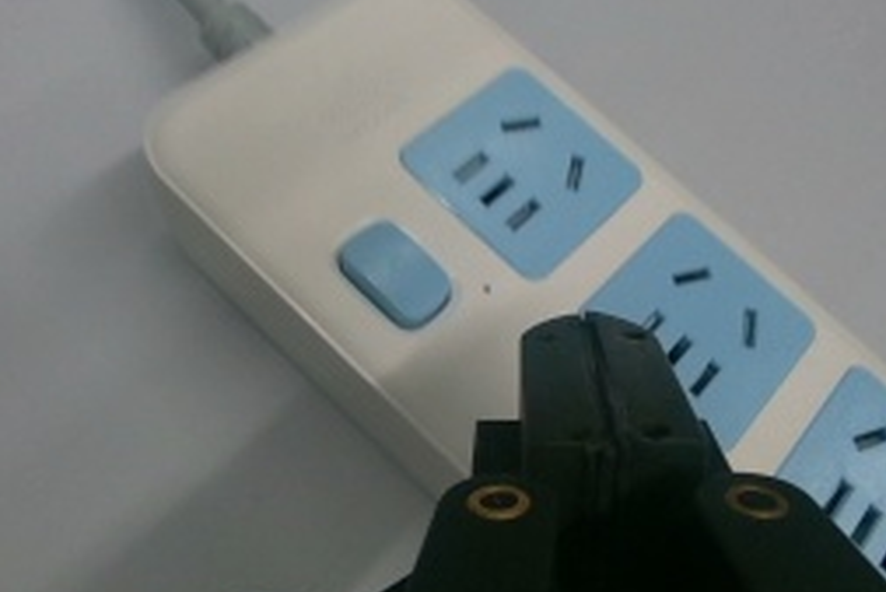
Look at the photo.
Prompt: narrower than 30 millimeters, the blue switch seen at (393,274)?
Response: yes

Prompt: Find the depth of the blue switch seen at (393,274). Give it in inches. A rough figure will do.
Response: 5

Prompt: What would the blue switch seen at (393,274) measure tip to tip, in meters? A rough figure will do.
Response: 0.02

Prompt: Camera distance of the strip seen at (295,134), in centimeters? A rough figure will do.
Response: 13

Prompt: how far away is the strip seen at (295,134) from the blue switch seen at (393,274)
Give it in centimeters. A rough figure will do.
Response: 3

